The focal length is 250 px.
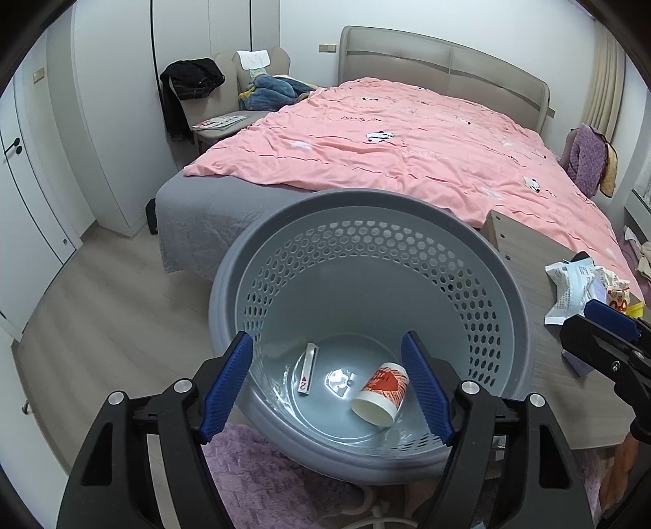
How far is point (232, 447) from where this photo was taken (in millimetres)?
260

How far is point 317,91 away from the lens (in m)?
1.22

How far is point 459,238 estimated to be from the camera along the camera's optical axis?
23.9 cm

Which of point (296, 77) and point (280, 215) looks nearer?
point (280, 215)

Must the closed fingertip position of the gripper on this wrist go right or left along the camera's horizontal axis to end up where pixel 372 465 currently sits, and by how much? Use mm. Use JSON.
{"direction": "right", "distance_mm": 23}

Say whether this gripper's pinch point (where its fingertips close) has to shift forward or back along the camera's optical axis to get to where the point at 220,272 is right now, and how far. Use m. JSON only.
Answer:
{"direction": "forward", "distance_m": 0.042}

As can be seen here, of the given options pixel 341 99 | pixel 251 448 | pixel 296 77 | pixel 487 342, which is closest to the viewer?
pixel 487 342

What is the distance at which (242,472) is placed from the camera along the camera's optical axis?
23.5 centimetres

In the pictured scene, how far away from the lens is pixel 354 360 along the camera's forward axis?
0.39 m

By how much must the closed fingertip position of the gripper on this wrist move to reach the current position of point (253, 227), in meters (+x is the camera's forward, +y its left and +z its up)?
(0.072, 0.062, 0.078)

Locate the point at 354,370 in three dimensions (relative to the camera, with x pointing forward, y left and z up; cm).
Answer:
(37.4, -4.4, -14.5)

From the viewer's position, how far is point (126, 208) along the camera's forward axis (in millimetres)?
1054

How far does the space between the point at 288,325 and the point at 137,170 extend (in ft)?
4.68

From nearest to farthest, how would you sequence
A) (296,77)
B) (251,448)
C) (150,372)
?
(251,448) → (150,372) → (296,77)

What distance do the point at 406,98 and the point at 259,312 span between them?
5.655 feet

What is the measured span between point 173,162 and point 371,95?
1322 mm

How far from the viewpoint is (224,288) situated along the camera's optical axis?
16.1 cm

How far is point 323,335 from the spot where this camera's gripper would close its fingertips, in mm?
272

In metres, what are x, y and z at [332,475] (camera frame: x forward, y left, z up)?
(0.097, -0.003, -0.100)

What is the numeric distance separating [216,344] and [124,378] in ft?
3.19

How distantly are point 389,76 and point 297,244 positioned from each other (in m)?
2.16

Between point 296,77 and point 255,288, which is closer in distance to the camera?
point 255,288

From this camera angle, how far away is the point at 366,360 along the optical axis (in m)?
0.38

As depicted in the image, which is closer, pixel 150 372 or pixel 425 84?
pixel 150 372

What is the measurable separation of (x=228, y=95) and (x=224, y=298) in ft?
5.26

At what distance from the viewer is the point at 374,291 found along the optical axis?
341 mm

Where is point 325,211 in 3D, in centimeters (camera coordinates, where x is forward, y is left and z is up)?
(25.6, 0.1, 6.9)
